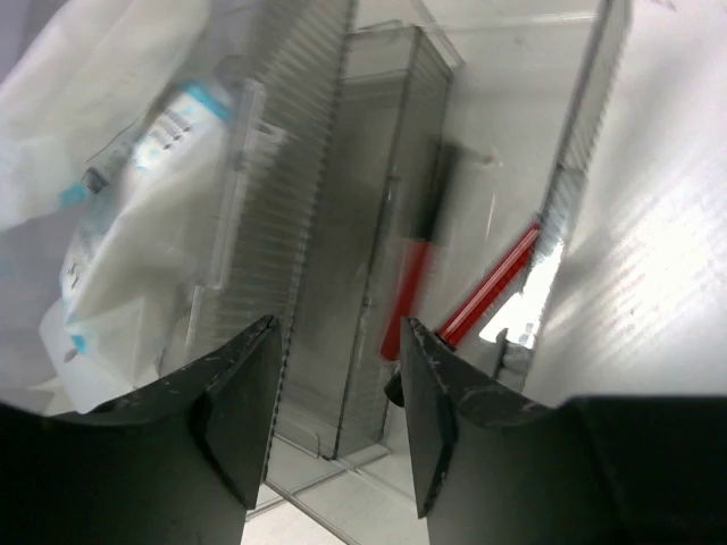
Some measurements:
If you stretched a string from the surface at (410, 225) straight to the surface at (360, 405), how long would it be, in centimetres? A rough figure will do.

11 cm

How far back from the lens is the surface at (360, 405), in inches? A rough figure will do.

Somewhere near 10 in.

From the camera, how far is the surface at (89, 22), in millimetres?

About 175 mm.

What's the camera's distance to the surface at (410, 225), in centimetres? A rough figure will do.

The surface at (410, 225) sits about 26 cm away.

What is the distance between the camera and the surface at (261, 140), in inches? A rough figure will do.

6 in or so.

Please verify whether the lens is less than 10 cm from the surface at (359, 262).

No.

